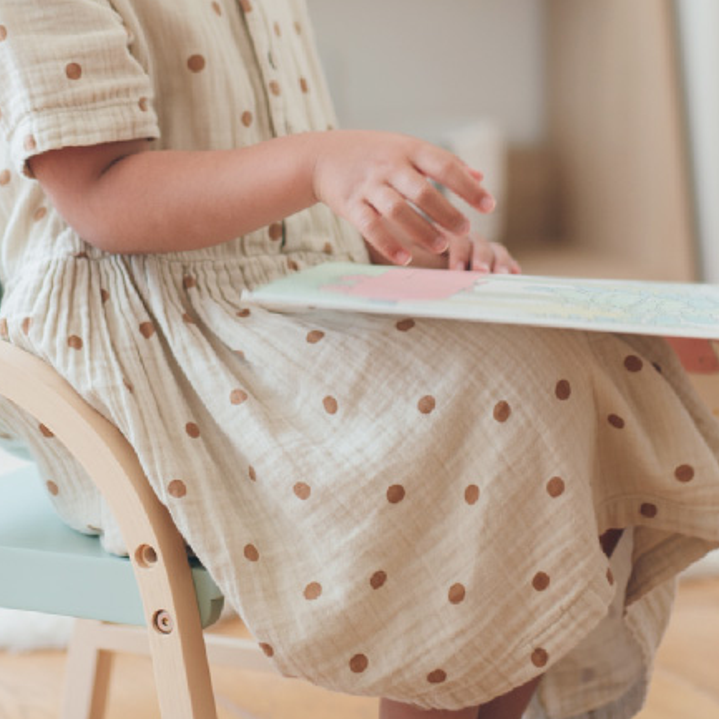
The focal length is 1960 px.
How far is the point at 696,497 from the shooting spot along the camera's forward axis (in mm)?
1077

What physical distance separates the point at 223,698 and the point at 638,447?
0.59 m

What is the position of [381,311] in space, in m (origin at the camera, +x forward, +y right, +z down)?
(0.98, 0.01, -0.02)

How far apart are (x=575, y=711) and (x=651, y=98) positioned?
1636 millimetres

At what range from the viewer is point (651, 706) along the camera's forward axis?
1513 mm

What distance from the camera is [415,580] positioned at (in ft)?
3.36

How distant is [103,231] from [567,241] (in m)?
1.95

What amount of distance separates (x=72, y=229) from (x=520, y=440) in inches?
11.1

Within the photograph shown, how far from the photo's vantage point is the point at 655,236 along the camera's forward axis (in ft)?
9.00

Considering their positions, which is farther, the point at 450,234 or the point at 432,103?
the point at 432,103

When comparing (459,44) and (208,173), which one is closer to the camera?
(208,173)

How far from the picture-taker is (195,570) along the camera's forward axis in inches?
41.6

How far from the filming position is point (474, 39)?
9.57 ft

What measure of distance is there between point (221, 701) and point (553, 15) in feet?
5.38

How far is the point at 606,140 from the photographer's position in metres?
2.82

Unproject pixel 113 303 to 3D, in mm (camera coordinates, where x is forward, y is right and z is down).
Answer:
(1087, -136, -31)

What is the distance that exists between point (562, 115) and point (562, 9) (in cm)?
16

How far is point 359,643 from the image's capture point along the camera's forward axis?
1.02 metres

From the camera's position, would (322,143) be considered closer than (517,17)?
Yes

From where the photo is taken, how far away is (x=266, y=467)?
1.03 metres

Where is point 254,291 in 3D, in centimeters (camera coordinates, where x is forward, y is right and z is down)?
(105, -6, -4)
